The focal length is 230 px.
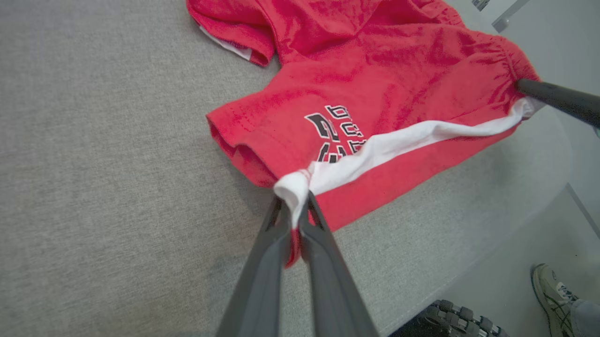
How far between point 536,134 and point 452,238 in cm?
28.3

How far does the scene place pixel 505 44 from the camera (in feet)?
0.670

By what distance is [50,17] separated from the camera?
0.160 m

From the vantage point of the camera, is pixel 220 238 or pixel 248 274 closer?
pixel 248 274

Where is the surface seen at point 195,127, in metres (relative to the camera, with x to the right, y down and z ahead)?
(-0.073, -0.025, 0.163)

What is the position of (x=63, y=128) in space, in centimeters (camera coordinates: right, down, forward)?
(-14.6, -2.1, 13.7)

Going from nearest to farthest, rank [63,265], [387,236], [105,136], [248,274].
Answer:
[248,274], [63,265], [105,136], [387,236]

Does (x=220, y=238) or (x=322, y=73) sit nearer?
(x=220, y=238)

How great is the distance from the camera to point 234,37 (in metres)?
0.189

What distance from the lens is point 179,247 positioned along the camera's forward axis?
140 mm

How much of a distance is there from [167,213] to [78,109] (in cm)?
9.0

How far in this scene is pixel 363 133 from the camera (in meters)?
0.172

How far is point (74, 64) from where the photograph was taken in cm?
15.3

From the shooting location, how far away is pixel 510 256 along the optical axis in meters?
0.694

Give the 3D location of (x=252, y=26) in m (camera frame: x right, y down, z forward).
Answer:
(-0.040, -0.117, 0.196)

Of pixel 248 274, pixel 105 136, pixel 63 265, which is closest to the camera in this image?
pixel 248 274

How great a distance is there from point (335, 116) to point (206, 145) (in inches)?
3.62

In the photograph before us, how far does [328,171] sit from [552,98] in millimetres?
222

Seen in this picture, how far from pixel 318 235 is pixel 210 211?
3.91 inches

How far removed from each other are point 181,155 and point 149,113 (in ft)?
0.124

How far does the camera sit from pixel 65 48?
155 millimetres

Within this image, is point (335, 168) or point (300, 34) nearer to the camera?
point (335, 168)

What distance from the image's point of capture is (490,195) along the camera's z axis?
0.262 metres
